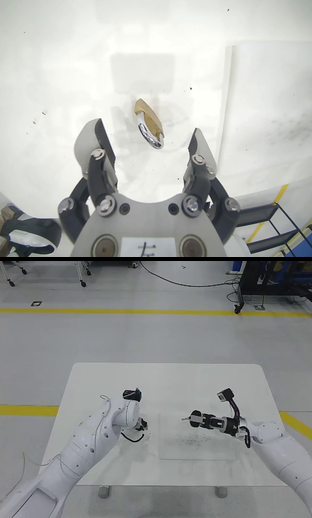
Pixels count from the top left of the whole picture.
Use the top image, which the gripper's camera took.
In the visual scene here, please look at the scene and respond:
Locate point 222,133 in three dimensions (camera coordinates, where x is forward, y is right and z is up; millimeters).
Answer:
(167, 103, -8)

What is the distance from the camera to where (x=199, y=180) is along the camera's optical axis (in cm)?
7.8

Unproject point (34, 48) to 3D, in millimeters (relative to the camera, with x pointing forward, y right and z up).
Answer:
(112, -125, 86)

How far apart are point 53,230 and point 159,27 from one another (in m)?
2.37

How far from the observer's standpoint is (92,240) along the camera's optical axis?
4.7 cm

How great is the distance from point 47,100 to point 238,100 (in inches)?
9.40

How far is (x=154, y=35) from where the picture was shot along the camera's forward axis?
11.2cm

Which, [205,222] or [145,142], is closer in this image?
[205,222]

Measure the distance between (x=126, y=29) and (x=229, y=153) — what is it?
216 millimetres

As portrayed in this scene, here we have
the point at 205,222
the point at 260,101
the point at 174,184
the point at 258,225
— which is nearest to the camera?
the point at 205,222

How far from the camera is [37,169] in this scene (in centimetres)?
19.3

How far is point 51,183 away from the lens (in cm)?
21.2

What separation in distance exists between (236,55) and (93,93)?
16.7 centimetres

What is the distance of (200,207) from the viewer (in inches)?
2.40

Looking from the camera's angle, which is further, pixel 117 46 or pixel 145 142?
pixel 145 142

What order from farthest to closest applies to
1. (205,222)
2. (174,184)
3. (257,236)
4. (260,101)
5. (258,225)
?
(257,236), (258,225), (174,184), (260,101), (205,222)

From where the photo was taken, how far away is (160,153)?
184mm

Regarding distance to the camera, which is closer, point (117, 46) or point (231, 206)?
point (231, 206)

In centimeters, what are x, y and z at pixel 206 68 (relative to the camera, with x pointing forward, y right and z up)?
(12.7, 6.1, 6.7)

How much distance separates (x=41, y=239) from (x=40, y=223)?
195 millimetres

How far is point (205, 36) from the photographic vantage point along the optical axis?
11.3cm

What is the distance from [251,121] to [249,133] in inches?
0.81

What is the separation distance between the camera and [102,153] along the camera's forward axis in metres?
0.09
